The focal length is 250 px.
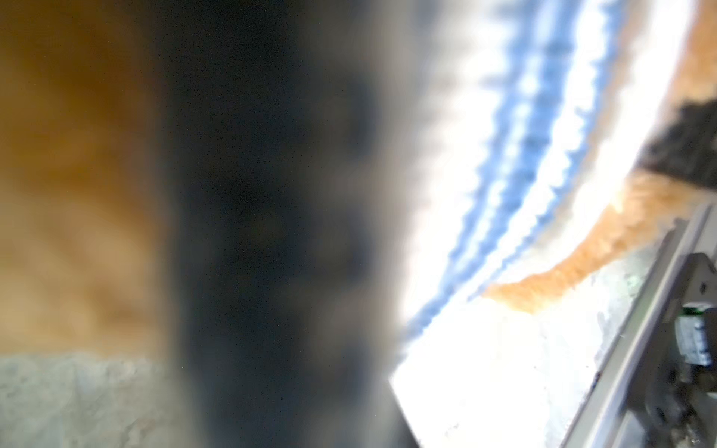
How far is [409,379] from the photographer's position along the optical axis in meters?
0.14

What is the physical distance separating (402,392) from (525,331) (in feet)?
0.33

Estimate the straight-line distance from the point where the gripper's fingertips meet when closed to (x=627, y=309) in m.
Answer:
0.26

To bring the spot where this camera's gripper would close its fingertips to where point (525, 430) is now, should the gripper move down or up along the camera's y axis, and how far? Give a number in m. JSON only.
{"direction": "down", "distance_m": 0.057}

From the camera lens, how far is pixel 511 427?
5.83 inches

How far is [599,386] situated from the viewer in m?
0.18

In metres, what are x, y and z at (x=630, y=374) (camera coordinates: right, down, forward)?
(0.212, 0.094, 0.185)

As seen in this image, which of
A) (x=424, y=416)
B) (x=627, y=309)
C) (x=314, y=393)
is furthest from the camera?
(x=627, y=309)

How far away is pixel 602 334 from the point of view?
0.19 meters

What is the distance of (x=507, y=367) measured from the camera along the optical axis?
6.17 inches

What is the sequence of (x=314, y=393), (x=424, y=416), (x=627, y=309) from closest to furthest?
1. (x=314, y=393)
2. (x=424, y=416)
3. (x=627, y=309)

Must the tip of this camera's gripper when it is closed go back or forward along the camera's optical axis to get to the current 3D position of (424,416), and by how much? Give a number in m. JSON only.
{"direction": "forward", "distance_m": 0.039}

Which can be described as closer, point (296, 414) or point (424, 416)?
point (296, 414)

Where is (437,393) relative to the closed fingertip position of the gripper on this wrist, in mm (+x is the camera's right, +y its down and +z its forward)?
(52, 29, 44)

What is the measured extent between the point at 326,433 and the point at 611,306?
26.8cm

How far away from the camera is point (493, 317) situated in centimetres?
16.3

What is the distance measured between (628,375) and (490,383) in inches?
5.05

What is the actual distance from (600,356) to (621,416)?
0.117 feet

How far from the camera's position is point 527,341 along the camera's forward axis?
167mm

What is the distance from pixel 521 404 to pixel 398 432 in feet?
0.46

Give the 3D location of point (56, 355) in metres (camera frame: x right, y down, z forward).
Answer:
(-0.110, 0.041, 0.094)

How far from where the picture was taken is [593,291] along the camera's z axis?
0.20m

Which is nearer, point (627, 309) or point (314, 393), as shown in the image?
point (314, 393)

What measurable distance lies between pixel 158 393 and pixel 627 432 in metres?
0.29

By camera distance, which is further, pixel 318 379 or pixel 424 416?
pixel 424 416

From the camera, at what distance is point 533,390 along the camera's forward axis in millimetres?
159

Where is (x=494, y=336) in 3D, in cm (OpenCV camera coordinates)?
(9.5, 5.9, 15.9)
